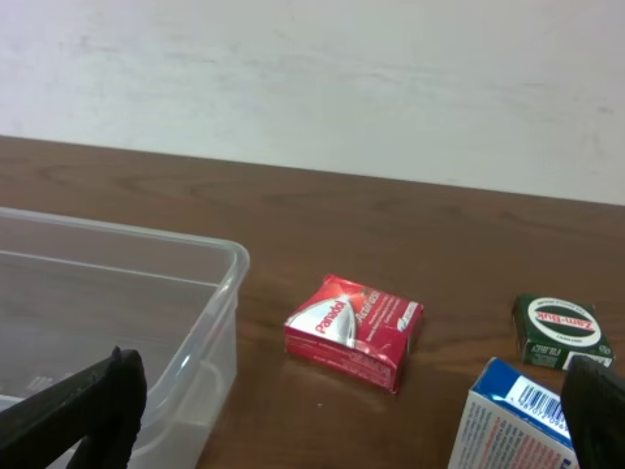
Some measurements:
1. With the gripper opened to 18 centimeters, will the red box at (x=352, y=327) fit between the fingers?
Yes
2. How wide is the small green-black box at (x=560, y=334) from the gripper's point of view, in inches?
The small green-black box at (x=560, y=334): about 2.6 inches.
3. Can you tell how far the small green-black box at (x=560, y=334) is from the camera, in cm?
It's about 32.0 centimeters away.
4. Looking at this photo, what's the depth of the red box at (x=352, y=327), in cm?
Roughly 30.0 centimeters from the viewpoint.
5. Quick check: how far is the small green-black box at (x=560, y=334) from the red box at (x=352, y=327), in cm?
Around 16.0 centimeters, point to point.
